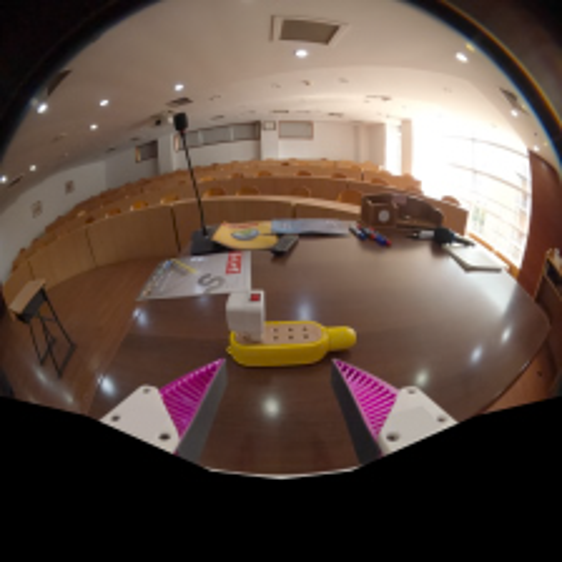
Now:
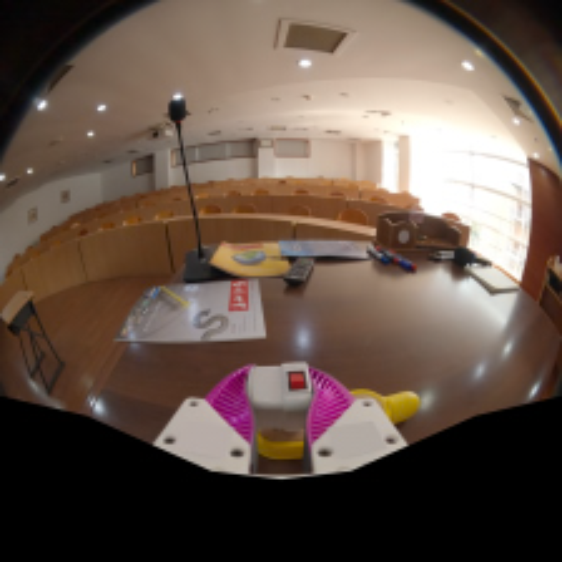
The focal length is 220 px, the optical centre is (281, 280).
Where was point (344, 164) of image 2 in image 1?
[348, 146]
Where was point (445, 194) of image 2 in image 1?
[447, 178]
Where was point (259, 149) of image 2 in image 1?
[262, 131]
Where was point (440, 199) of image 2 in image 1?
[442, 183]
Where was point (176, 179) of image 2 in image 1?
[180, 163]
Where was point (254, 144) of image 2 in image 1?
[257, 126]
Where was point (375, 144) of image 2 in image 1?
[378, 126]
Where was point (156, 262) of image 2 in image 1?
[163, 244]
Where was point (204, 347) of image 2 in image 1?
[206, 298]
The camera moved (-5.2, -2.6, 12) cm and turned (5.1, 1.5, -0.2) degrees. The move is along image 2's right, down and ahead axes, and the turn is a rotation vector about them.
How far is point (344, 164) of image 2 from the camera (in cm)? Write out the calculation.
In image 1: (348, 146)
Lens distortion: too large to triangulate
Estimated depth ≈ 636.9 cm
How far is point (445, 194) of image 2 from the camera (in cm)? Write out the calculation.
In image 1: (447, 178)
Lens distortion: too large to triangulate
Estimated depth ≈ 403.5 cm
